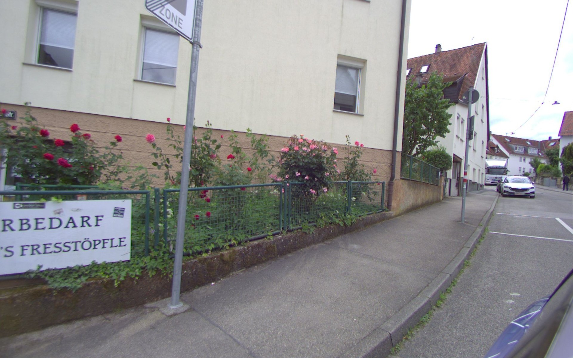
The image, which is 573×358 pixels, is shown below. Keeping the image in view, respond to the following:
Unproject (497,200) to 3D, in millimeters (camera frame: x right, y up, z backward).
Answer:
(11734, -1317, -16221)

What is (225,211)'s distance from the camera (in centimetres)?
434

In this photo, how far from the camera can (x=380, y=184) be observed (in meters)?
7.66

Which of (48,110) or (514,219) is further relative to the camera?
(514,219)

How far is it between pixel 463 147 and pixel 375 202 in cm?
1622

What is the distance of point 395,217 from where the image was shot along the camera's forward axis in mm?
7906

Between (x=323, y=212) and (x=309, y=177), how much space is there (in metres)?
0.79

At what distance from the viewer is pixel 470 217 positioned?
8.88 meters

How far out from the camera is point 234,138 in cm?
588

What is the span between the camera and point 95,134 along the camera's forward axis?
6.51m

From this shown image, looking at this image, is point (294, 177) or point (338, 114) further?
point (338, 114)

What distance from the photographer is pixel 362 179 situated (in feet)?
22.6

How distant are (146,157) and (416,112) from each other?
9.56 metres

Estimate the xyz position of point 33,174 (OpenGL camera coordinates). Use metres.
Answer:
(-3.73, 0.01, -4.44)

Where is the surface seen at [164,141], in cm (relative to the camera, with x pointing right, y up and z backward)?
(-274, 77, -686)

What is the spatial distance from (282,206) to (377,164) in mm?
4448

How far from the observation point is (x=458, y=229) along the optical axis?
7026 millimetres

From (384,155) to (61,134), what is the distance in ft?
25.5

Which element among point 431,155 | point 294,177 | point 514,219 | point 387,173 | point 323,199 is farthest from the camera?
point 431,155

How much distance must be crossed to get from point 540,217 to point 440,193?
3.45m

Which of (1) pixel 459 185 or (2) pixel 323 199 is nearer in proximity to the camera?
(2) pixel 323 199

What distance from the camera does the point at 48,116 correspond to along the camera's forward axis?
20.7 feet

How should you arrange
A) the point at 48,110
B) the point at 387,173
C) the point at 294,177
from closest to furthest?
the point at 294,177, the point at 48,110, the point at 387,173
